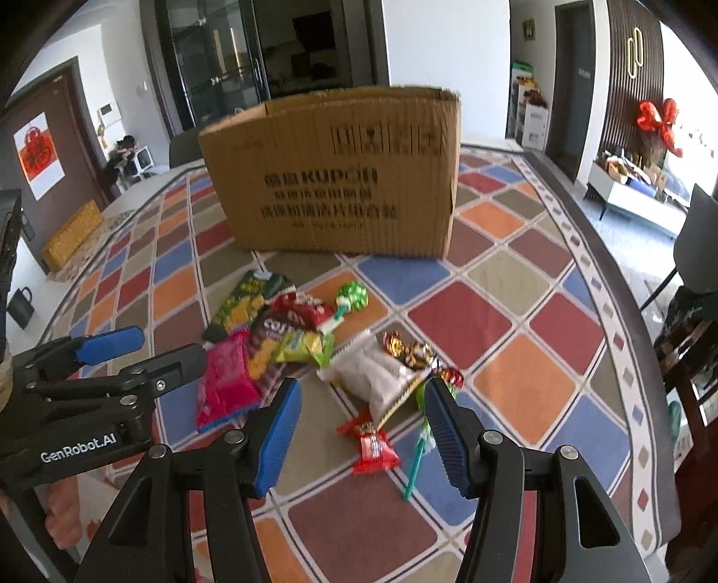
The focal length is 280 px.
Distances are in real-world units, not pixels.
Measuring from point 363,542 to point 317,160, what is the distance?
0.265m

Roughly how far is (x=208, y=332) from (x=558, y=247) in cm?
38.4

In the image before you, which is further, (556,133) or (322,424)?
(556,133)

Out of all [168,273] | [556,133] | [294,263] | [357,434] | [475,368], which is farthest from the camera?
[556,133]

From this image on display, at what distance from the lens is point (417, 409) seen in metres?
0.172

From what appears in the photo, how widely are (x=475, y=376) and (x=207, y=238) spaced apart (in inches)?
14.60

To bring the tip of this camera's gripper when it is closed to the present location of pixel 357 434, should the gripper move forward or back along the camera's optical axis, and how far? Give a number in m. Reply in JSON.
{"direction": "forward", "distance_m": 0.024}

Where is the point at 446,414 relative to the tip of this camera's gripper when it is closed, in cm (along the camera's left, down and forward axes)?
(-2.8, 0.1, -4.0)

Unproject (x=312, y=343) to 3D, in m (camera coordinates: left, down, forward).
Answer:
(0.035, 0.024, 0.188)

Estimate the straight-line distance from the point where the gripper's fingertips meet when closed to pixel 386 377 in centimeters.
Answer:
3.3

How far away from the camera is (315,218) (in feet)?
0.799

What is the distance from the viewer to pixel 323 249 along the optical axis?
0.905 ft

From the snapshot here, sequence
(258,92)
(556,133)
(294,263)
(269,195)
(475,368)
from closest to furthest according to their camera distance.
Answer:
(475,368)
(269,195)
(294,263)
(258,92)
(556,133)

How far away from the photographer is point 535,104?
2134mm

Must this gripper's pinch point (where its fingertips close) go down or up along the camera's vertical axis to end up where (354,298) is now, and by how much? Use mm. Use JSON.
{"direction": "up", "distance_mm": 44}

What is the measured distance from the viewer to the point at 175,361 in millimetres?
111

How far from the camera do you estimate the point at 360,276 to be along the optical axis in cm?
25.6

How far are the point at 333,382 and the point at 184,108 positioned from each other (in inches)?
85.58

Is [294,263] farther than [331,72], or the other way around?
[331,72]

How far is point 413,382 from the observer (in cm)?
15.8

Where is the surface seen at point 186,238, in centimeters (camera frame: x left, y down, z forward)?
(27.3, -10.9, 35.6)

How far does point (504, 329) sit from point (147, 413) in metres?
0.234

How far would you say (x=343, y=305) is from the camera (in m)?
0.195

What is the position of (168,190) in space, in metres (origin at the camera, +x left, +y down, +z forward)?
(0.526, -0.319, 0.561)

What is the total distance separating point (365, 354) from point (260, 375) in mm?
80

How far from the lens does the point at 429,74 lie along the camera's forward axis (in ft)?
3.084

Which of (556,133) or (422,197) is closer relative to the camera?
(422,197)
